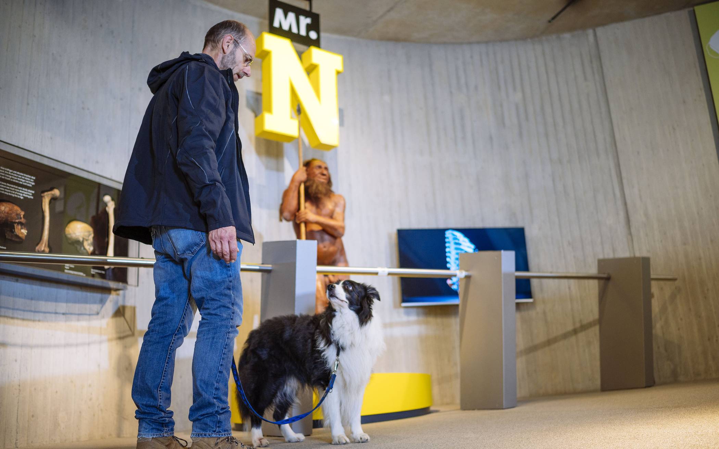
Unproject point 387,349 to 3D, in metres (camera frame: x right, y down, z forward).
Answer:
(0.27, 1.18, 5.23)

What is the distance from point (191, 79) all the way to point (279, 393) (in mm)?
1444

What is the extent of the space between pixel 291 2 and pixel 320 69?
795mm

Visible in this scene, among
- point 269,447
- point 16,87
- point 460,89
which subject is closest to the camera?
point 269,447

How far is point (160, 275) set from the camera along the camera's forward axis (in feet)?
5.92

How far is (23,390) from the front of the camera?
309cm

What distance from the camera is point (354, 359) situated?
98.9 inches

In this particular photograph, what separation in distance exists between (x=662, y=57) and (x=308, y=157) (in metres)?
3.73

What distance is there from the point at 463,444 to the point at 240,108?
385 centimetres

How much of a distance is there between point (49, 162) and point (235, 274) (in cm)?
227

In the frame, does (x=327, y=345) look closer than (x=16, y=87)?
Yes

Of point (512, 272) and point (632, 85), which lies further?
point (632, 85)

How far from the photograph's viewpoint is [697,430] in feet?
6.22

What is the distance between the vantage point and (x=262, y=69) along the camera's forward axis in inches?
187

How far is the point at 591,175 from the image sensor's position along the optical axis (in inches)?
228

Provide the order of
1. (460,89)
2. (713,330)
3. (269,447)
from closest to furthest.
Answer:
(269,447) < (713,330) < (460,89)

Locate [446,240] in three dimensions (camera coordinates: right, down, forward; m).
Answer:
(0.86, 0.16, 5.46)

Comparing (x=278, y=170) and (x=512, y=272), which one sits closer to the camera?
(x=512, y=272)

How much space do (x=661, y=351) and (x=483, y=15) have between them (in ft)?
12.2

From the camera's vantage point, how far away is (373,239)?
5488mm

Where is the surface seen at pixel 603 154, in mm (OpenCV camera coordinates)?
(2550, -733, 5766)

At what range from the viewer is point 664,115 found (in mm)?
5531

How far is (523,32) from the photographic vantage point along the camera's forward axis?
19.6 ft
